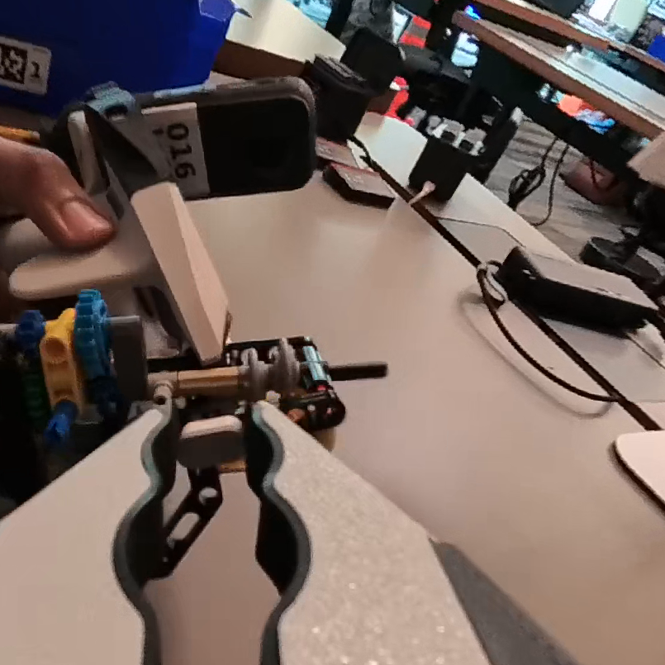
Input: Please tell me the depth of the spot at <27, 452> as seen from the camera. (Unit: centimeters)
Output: 15 cm
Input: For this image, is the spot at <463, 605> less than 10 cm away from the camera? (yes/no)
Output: yes
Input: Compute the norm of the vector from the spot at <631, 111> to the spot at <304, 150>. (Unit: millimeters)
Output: 1821 mm
